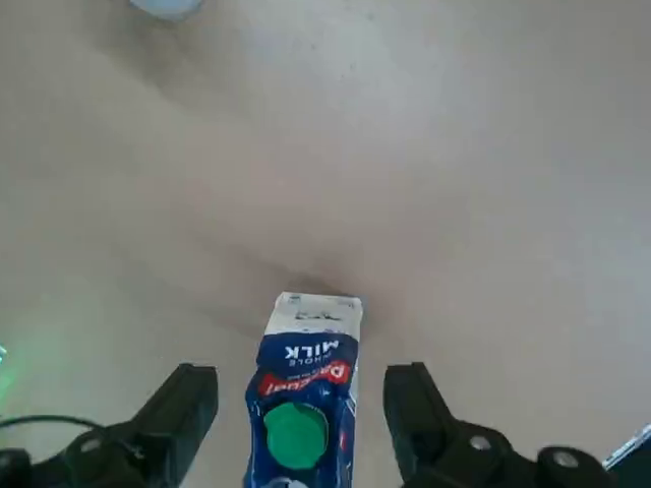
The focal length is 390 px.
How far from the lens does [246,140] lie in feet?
1.17

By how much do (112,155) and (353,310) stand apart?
266 mm

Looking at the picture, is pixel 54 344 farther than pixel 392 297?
Yes

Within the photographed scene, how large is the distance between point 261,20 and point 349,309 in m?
0.26

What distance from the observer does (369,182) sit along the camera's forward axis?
36.0cm

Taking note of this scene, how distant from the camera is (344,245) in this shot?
37.6cm

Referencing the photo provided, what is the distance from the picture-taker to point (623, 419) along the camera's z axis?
16.04 inches

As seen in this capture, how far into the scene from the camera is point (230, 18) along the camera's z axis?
331mm

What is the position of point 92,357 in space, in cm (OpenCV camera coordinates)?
(-25.6, 11.8, 42.2)

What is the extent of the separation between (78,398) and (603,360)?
22.06 inches

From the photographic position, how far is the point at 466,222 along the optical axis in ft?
1.19

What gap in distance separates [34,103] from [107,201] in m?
0.11

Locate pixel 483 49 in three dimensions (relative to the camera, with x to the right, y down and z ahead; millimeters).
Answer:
(130, -167, 327)

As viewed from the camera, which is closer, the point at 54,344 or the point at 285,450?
the point at 285,450

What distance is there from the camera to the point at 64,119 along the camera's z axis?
35.9 cm

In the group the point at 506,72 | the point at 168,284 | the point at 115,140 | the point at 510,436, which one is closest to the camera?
the point at 506,72

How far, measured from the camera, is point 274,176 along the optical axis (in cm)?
36.3

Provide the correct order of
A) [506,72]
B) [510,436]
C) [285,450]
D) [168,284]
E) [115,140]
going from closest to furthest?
[285,450] → [506,72] → [115,140] → [168,284] → [510,436]

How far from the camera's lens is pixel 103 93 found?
0.35m

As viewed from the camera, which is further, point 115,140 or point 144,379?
point 144,379

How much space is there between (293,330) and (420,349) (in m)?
0.17

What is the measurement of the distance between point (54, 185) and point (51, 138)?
0.04 meters

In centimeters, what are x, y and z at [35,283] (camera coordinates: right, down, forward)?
(-30.3, 3.6, 40.2)
